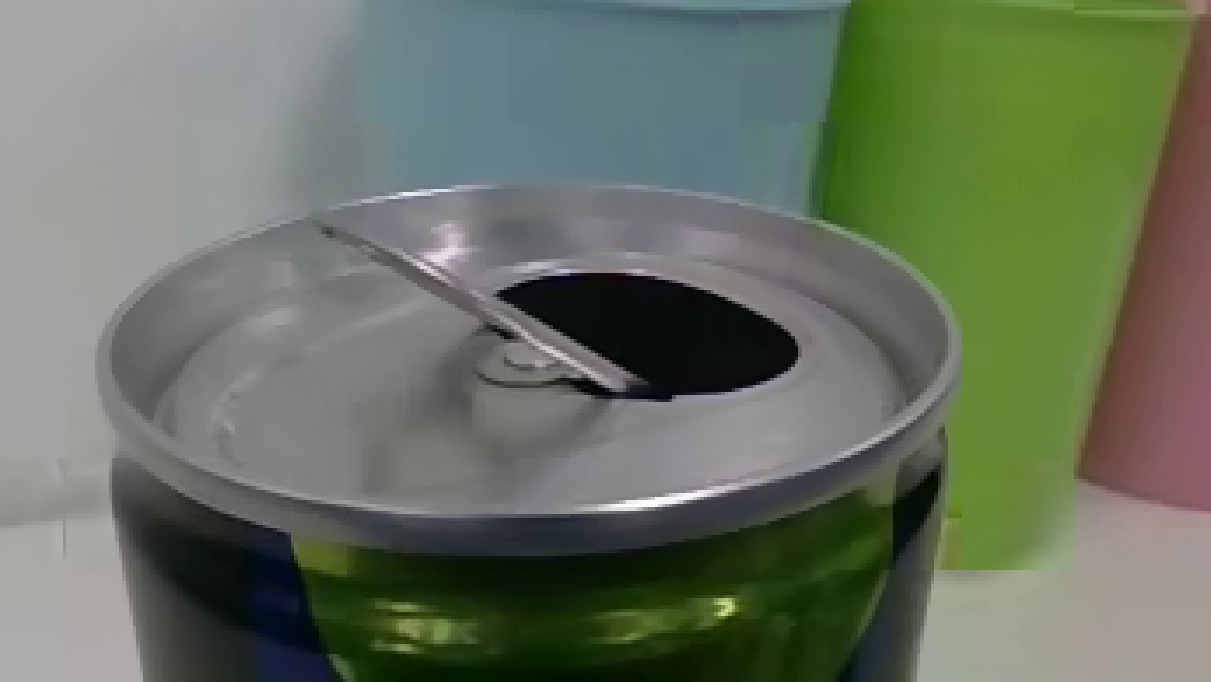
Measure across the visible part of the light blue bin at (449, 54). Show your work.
Actual size: about 14.9 cm
Edges: (363, 57), (831, 81)
Size in the image = sqrt((831 - 363)^2 + (81 - 57)^2) = 469 px
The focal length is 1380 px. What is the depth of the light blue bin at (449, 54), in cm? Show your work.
Depth = focal length * actual size / size in the image = 1380 * 14.9 / 469 = 43.8 cm
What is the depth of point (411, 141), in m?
0.426
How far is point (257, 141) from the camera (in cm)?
51.7
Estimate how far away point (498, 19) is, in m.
0.394
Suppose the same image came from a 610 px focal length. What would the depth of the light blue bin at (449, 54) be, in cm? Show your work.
Depth = focal length * actual size / size in the image = 610 * 14.9 / 469 = 19.4 cm
